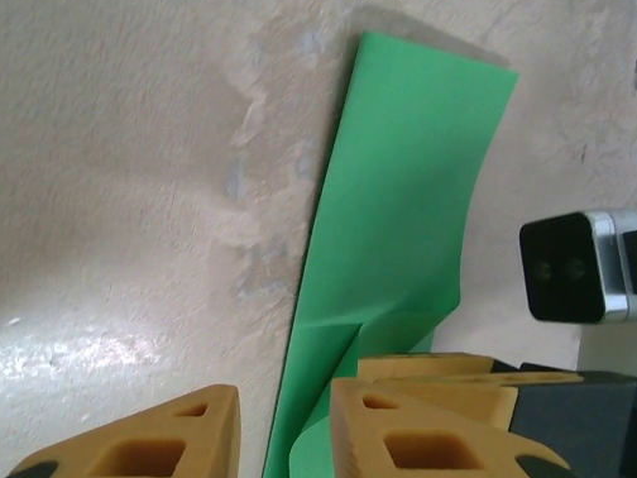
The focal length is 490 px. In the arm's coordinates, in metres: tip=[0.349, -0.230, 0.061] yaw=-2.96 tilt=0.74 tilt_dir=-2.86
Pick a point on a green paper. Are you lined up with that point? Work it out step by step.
Green paper: at (408, 176)
Spot straight below the gripper: (163, 309)
Error right in the image ≈ 0.098 m
Error up in the image ≈ 0.017 m
Image right, in the arm's axes = (cos(yaw), sin(yaw)) = (cos(-2.96), sin(-2.96)) = (-0.984, -0.181)
Image up, in the arm's axes = (-sin(yaw), cos(yaw)) = (0.181, -0.984)
Move = error right × image right + error up × image up = 0.098 × (-0.984, -0.181) + 0.017 × (0.181, -0.984) = (-0.093, -0.034) m
Target = tip + move = (0.349, -0.230) + (-0.093, -0.034) = (0.256, -0.264) m
Length of the move = √((-0.093)² + (-0.034)²) = 0.099 m
Lined up (within 0.02 m)? 0.099 ≥ 0.02, so no
